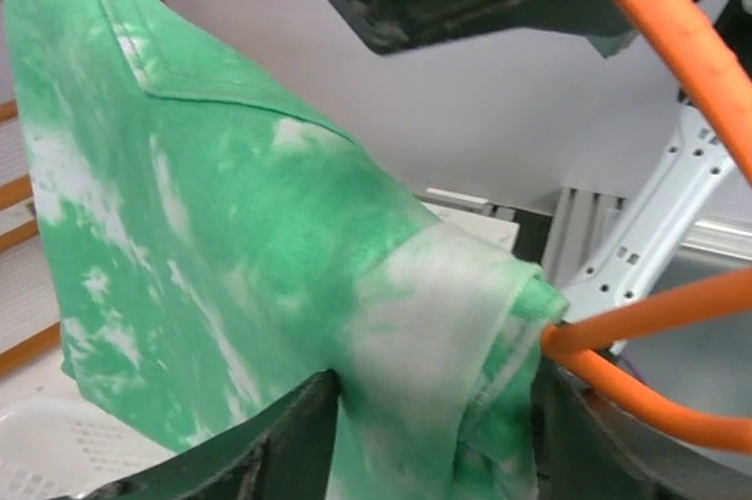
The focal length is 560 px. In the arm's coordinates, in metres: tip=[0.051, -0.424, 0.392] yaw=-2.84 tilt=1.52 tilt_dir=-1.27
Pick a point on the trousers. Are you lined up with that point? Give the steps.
Trousers: pixel (409, 383)
Spot straight below the gripper: (439, 383)
Gap right in the image ≈ -0.007 m
Gap up in the image ≈ -0.005 m
Image right, in the arm's axes = (cos(yaw), sin(yaw)) = (cos(-2.84), sin(-2.84)) = (-0.955, -0.297)
Image up, in the arm's axes = (-sin(yaw), cos(yaw)) = (0.297, -0.955)
Move = gap right × image right + gap up × image up = -0.007 × (-0.955, -0.297) + (-0.005) × (0.297, -0.955) = (0.005, 0.007) m
Target = tip + move = (0.051, -0.424) + (0.005, 0.007) = (0.056, -0.417) m
Length of the move = √(0.005² + 0.007²) = 0.009 m
Lined up (within 0.02 m)? 0.009 < 0.02, so yes
